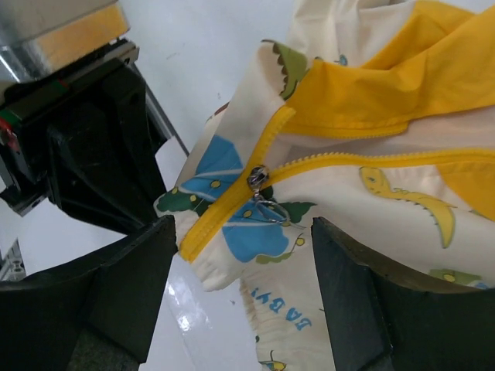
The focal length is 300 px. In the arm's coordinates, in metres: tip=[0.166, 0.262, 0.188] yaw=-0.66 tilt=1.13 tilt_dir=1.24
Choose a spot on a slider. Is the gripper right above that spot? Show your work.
Slider: pixel (257, 178)
Where the gripper would land: (281, 224)
Gap right in the picture: about -0.003 m
Gap up in the picture: about 0.025 m
Picture right, in the arm's axes = (cos(yaw), sin(yaw)) = (cos(-0.66), sin(-0.66)) = (0.790, -0.613)
Picture up, in the arm's axes = (-sin(yaw), cos(yaw)) = (0.613, 0.790)
Move = gap right * picture right + gap up * picture up = -0.003 * (0.790, -0.613) + 0.025 * (0.613, 0.790) = (0.013, 0.022) m
Target = tip + move = (0.166, 0.262) + (0.013, 0.022) = (0.179, 0.284) m
Length of the move = sqrt(0.013^2 + 0.022^2) = 0.026 m
Lined up (within 0.02 m)? 0.026 >= 0.02, so no
